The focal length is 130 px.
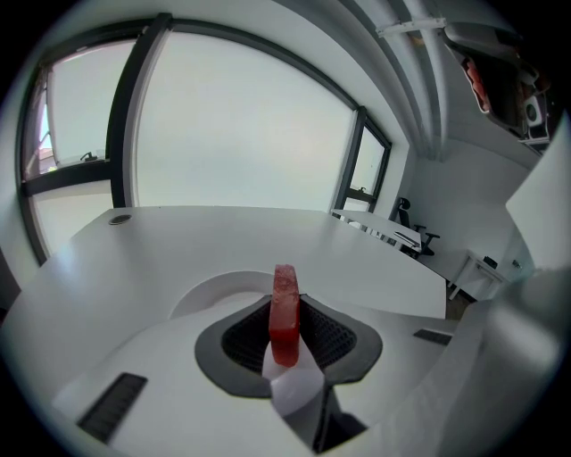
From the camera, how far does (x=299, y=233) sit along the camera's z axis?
14.70 inches

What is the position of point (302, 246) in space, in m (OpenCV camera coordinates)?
(0.038, 0.039, 0.310)

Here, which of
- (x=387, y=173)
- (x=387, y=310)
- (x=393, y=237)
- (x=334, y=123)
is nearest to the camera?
(x=387, y=310)

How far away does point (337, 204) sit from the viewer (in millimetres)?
1310

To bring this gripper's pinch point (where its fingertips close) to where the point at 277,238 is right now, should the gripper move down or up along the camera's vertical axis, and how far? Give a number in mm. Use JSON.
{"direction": "up", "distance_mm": 32}

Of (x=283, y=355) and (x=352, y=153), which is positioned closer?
(x=283, y=355)

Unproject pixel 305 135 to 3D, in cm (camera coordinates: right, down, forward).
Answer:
(14.3, -68.7, 85.4)

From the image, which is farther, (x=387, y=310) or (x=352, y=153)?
(x=352, y=153)

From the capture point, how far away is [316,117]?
82.5 cm

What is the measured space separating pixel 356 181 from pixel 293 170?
0.834 meters

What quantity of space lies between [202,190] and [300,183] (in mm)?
696

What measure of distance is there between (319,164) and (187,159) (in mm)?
942

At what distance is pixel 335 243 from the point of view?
362 mm

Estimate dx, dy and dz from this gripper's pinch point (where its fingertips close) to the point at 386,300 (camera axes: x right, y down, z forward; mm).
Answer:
(172, 73, 81)

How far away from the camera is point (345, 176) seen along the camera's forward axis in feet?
3.882

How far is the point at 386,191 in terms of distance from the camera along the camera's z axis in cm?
155.9

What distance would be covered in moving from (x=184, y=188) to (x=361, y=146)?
1.576 m

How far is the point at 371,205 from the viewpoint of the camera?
1.755 metres

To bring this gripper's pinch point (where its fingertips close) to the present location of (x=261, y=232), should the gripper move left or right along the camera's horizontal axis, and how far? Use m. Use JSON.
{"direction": "left", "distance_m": 0.068}

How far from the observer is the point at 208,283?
5.45 inches

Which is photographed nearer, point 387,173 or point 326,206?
point 326,206

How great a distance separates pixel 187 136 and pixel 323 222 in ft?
2.571

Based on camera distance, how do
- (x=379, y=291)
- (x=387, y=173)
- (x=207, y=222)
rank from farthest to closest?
(x=387, y=173), (x=207, y=222), (x=379, y=291)

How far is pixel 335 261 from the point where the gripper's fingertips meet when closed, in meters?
0.197

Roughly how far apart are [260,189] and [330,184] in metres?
0.705

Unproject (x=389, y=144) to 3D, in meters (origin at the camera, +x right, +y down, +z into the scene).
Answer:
(1.380, -1.145, 1.352)

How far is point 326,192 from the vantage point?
1.223 m
